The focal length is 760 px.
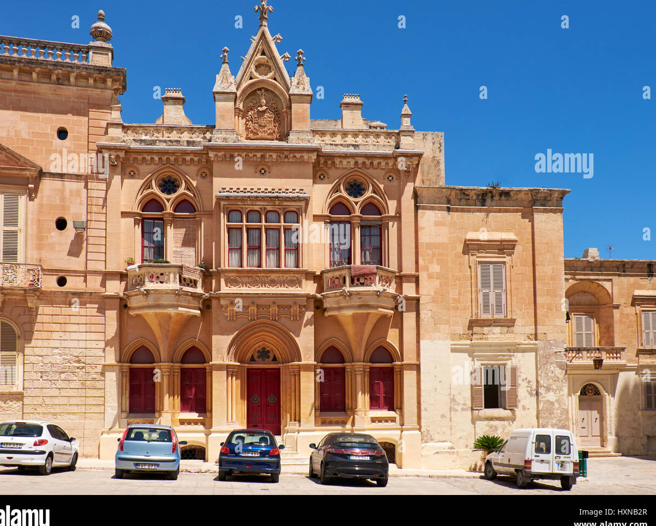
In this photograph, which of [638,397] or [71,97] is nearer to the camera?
[71,97]

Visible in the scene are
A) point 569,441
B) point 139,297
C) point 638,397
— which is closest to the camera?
point 569,441

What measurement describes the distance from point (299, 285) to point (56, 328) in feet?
29.9

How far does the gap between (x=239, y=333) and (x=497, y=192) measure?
39.0 ft

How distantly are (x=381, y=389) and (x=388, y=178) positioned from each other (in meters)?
8.29

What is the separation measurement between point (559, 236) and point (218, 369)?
1473 cm

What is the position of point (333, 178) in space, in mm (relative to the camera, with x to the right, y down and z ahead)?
(204, -3338, 29927)

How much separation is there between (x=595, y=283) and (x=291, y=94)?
61.4ft

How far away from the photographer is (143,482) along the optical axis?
1995 cm

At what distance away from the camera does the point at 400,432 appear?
28602mm

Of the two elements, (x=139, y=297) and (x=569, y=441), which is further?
(x=139, y=297)

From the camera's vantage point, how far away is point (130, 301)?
27799 mm

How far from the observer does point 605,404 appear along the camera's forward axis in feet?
120

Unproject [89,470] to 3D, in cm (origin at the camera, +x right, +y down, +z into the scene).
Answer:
(-748, 652, 2368)

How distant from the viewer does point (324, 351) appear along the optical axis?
2925 centimetres

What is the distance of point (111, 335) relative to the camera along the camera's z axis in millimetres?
28016

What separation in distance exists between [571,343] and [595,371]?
2225 millimetres

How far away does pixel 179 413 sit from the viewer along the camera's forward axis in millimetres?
28224

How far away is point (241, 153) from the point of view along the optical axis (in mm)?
29139

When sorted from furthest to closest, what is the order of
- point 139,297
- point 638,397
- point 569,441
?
1. point 638,397
2. point 139,297
3. point 569,441

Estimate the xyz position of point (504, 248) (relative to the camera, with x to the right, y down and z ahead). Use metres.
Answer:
(7.16, -0.57, 30.74)

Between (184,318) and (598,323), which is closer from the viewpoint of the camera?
(184,318)

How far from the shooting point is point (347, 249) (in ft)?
98.5
